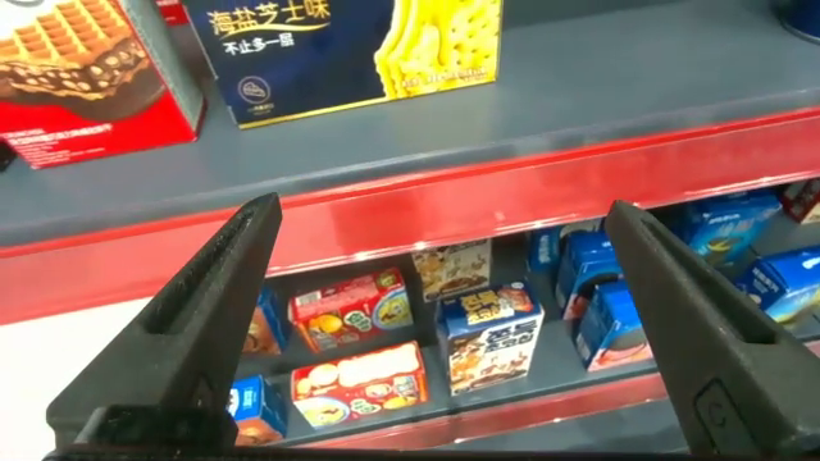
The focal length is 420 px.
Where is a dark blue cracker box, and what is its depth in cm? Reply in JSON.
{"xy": [346, 51], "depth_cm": 22.9}
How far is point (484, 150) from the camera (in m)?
0.225
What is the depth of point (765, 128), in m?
0.225
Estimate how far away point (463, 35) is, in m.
0.235
